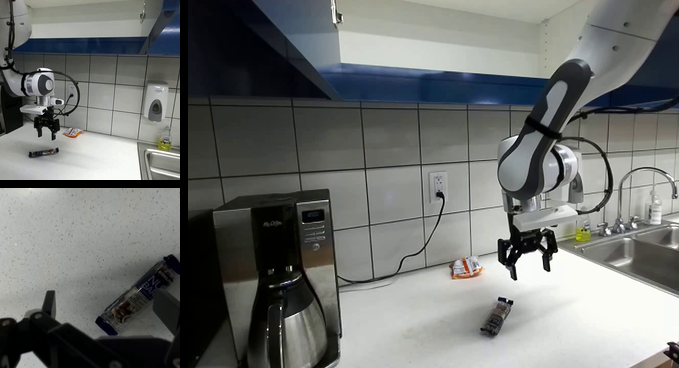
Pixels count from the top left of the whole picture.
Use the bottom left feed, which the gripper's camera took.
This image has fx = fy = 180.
Camera-to-spot at (56, 291) range? No need to be exact.
=> 12 inches.
What's the distance from my viewpoint to the desk at pixel (8, 250)? No need to be exact.
=> 11 inches.
Distance of the granola bar at pixel (139, 295) from the lens? No need to be exact.
=> 12 inches.
Estimate the true distance between the desk at pixel (8, 250) and the granola bar at pixel (139, 295). No need to be exact.
=> 9 inches.
In three-dimensional space, how far apart are the spot at (62, 321) and the spot at (95, 292)? No need to be exact.
=> 3 inches.
If I'm looking through this camera, how far away is the spot at (178, 284)? No need to be exact.
=> 12 inches.
